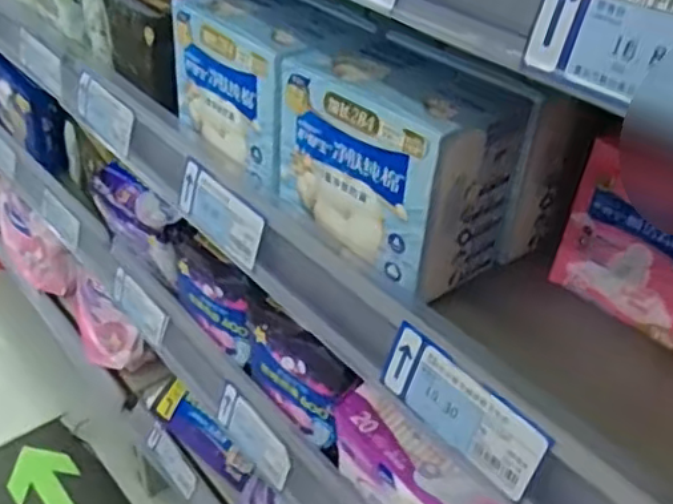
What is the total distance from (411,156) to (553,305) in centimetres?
14.1

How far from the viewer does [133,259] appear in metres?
0.736

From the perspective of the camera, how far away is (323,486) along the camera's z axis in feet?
1.810

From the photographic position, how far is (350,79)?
1.301 ft

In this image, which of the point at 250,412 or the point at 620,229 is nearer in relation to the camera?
the point at 620,229

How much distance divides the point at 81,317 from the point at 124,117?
437 mm

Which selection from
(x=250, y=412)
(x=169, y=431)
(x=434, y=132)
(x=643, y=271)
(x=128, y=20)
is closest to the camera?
(x=434, y=132)

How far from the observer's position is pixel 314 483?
561 mm

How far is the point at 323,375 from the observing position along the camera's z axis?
521 millimetres

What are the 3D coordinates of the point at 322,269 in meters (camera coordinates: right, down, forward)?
(-0.008, 0.010, 0.447)

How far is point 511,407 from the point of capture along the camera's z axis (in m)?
0.351

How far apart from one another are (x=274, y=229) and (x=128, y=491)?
0.671 m

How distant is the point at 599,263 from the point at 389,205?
11.7cm

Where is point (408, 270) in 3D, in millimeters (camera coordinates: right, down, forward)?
(38, 10, 402)

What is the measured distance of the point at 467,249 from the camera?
42.0cm

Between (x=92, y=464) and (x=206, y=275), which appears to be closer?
(x=206, y=275)

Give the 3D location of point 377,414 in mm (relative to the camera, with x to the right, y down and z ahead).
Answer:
(25, 102, 484)

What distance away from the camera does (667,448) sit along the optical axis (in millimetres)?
393

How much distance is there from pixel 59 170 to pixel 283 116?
0.555m

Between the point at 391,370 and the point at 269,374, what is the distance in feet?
0.637

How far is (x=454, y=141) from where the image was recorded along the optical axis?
358mm

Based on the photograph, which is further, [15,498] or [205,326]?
[15,498]

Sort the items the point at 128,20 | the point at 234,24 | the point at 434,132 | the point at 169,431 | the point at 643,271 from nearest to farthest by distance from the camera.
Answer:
the point at 434,132 < the point at 643,271 < the point at 234,24 < the point at 128,20 < the point at 169,431
